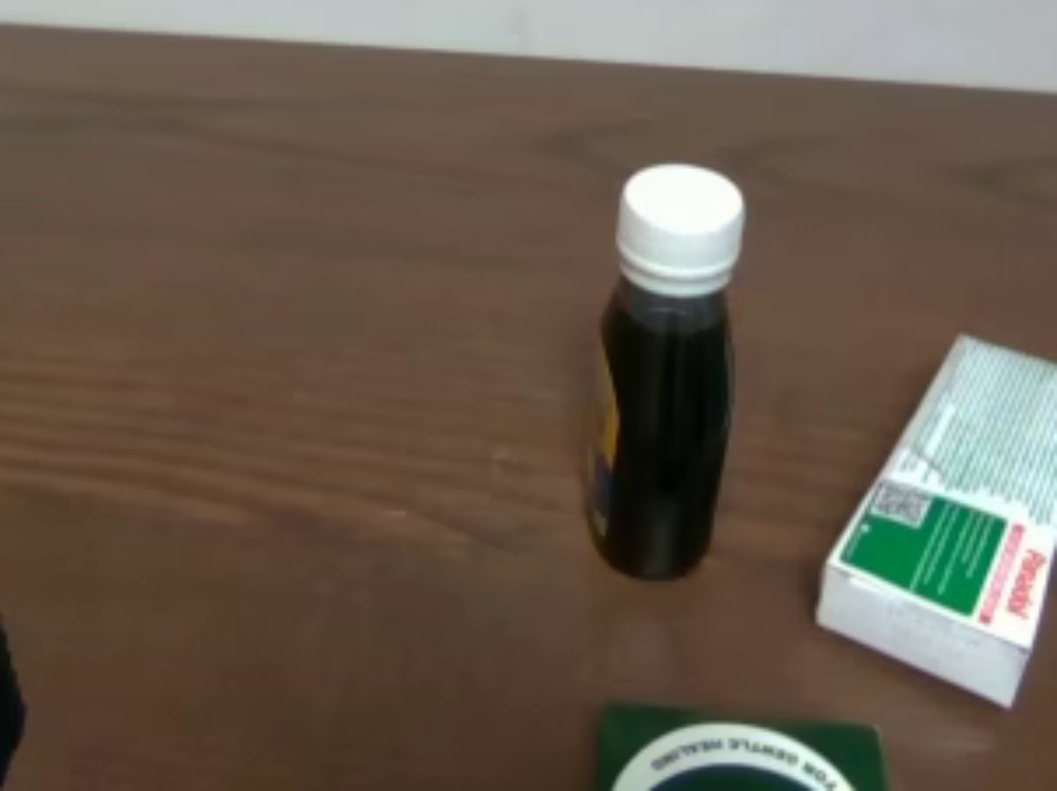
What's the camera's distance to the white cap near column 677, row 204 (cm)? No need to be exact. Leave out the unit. 27
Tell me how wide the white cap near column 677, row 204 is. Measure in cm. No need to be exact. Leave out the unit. 3
